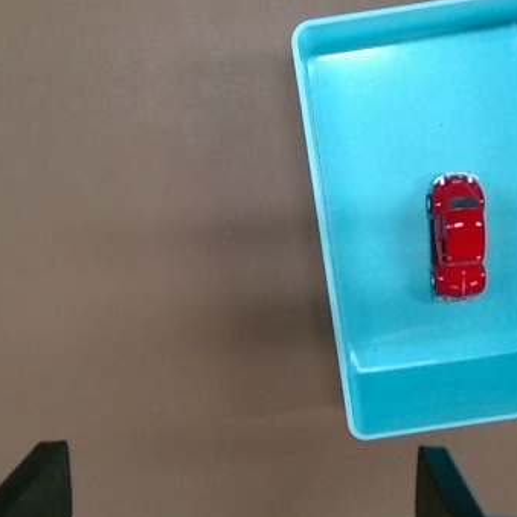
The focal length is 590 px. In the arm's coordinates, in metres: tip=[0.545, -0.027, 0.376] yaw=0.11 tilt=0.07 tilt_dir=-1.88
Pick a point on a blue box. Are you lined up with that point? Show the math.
Blue box: at (513, 87)
Spot straight below the gripper: (282, 239)
Error right in the picture ≈ 0.200 m
Error up in the picture ≈ 0.131 m
Picture right, in the arm's axes = (cos(yaw), sin(yaw)) = (cos(0.11), sin(0.11)) = (0.994, 0.110)
Picture up, in the arm's axes = (-sin(yaw), cos(yaw)) = (-0.110, 0.994)
Move = error right × picture right + error up × picture up = 0.200 × (0.994, 0.110) + 0.131 × (-0.110, 0.994) = (0.184, 0.152) m
Goal = tip + move = (0.545, -0.027) + (0.184, 0.152) = (0.729, 0.125) m
Length of the move = √(0.184² + 0.152²) = 0.239 m
Lined up (within 0.02 m)? 0.239 ≥ 0.02, so no
